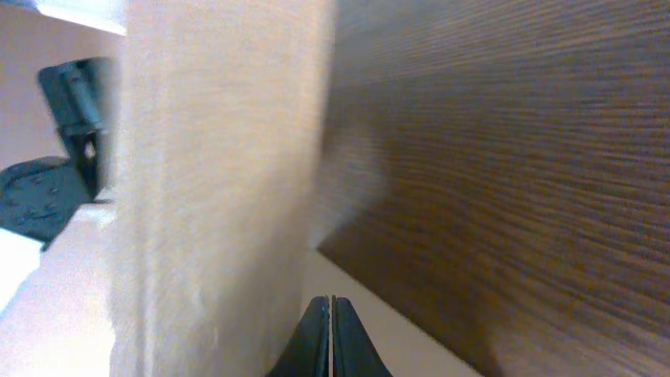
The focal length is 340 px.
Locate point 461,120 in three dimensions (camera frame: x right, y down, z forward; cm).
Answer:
(6.4, -3.3, 16.9)

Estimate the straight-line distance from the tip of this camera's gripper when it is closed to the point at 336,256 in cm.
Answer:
17.0

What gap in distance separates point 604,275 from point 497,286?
0.134ft

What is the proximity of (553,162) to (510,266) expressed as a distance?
45 mm

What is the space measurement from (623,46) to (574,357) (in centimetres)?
10.7

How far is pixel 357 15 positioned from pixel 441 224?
178 mm

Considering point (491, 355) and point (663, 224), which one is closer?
point (663, 224)

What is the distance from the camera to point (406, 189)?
200mm

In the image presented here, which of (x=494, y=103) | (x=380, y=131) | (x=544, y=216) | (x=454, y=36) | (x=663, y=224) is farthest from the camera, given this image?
(x=380, y=131)

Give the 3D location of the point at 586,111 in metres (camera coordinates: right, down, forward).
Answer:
(0.091, -0.027, 0.120)

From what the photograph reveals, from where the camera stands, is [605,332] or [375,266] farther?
[375,266]

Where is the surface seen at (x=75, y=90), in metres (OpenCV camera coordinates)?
(-0.217, -0.082, 0.285)

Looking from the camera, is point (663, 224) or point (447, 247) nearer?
point (663, 224)

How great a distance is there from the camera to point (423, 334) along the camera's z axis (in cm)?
18.0

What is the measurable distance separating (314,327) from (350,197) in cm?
18.3

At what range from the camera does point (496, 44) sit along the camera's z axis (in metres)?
0.154

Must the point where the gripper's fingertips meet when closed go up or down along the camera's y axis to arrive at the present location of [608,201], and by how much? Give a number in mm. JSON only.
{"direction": "up", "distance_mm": 30}

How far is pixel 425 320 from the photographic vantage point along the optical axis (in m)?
0.180

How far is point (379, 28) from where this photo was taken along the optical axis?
0.235 m

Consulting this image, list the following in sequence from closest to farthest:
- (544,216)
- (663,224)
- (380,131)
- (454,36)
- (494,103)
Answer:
1. (663,224)
2. (544,216)
3. (494,103)
4. (454,36)
5. (380,131)

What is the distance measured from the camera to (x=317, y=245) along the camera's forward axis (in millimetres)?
293

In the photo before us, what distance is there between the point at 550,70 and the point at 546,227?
61mm

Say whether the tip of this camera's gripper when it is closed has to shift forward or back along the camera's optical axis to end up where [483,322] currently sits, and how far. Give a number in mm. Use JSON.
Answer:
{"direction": "forward", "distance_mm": 55}

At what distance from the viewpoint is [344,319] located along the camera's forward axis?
0.076 meters

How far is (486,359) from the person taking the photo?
0.483ft

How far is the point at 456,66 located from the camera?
173 mm

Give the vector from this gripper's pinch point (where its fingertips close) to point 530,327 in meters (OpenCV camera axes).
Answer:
(0.078, 0.020, 0.037)
